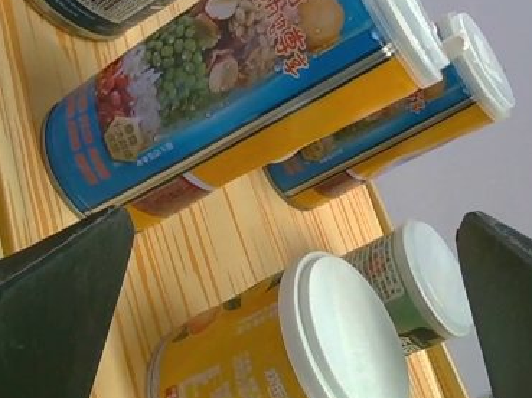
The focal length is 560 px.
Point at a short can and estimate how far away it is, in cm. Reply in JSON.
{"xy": [258, 388], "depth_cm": 16.8}
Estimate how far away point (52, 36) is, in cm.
24.2
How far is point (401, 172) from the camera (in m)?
0.918
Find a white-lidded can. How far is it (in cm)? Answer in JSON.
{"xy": [411, 268], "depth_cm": 27.9}
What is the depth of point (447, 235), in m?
0.874
